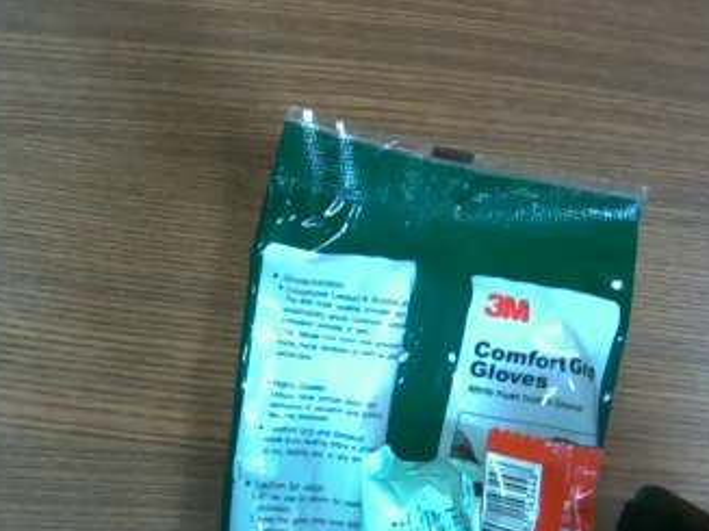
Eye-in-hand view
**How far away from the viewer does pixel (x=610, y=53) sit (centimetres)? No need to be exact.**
29 cm.

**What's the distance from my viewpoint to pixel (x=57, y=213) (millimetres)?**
229 mm.

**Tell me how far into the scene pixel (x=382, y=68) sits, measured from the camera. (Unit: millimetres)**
263 mm.

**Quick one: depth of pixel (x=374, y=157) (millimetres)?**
243 mm.

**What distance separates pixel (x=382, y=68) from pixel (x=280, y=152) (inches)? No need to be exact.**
2 in.

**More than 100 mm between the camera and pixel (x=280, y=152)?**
Yes.

